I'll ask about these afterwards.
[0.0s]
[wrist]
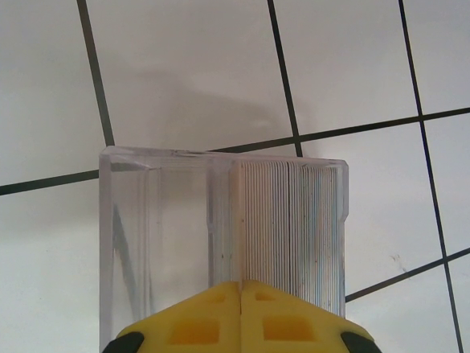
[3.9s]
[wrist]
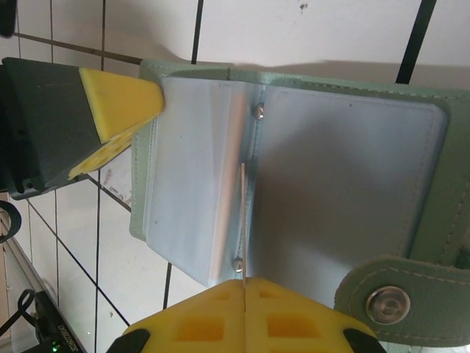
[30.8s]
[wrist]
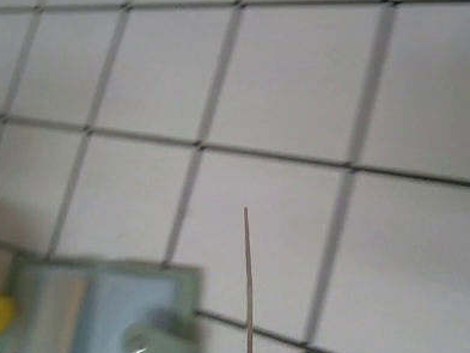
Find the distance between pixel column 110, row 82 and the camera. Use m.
0.359
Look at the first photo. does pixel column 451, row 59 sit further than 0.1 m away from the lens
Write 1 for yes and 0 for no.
1
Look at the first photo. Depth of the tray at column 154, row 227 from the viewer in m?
0.153
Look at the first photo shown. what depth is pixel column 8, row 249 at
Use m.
0.134
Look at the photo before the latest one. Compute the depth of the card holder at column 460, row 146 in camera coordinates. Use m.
0.081
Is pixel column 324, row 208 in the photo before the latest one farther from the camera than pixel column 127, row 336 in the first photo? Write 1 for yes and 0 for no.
1
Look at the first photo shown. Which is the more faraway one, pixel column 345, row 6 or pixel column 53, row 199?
pixel column 345, row 6
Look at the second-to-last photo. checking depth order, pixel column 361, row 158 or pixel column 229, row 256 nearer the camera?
pixel column 361, row 158
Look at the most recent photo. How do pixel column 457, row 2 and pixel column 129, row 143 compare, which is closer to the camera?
pixel column 457, row 2
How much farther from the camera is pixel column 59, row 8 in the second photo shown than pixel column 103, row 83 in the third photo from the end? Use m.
0.111
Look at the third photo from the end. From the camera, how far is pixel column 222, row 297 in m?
0.079
